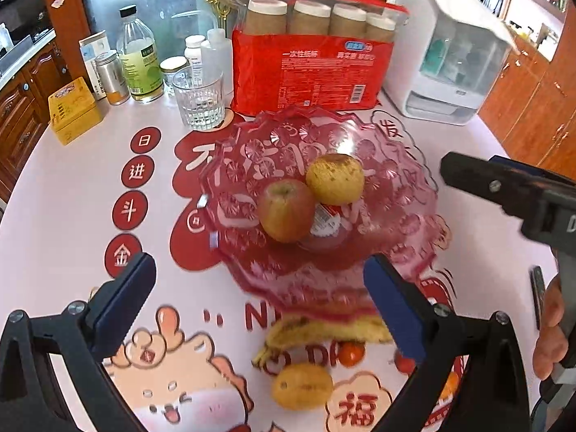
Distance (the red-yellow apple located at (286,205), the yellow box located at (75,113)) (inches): 16.8
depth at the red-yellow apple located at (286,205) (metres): 0.253
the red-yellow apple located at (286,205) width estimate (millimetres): 61
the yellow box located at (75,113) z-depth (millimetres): 375
